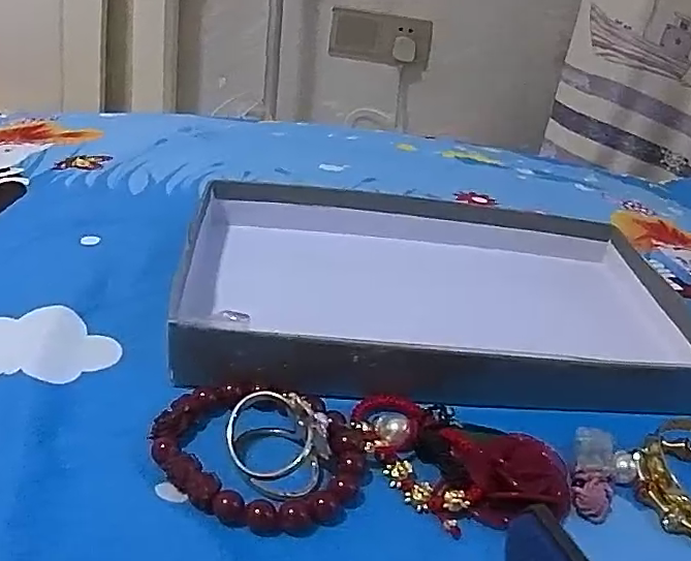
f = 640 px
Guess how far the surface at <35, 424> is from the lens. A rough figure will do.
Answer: 23 cm
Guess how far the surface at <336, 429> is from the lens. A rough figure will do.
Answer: 25 cm
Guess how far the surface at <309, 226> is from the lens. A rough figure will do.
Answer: 42 cm
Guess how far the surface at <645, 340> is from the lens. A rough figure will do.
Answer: 37 cm
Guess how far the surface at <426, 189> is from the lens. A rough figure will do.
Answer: 53 cm
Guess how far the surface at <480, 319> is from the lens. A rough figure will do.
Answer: 35 cm
